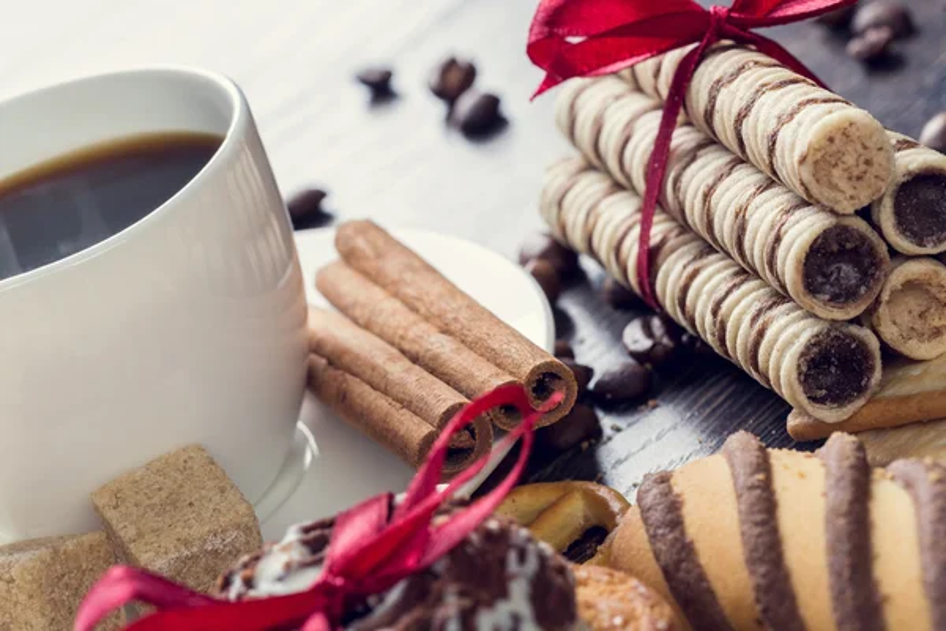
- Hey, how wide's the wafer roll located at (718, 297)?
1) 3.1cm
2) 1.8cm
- 2) 1.8cm
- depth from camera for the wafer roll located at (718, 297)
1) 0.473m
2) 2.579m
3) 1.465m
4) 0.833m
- 1) 0.473m
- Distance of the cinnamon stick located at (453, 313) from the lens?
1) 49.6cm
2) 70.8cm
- 1) 49.6cm
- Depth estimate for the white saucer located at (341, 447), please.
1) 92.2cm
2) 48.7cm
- 2) 48.7cm
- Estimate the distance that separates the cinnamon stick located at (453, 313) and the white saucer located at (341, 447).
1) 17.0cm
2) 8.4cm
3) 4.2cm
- 3) 4.2cm
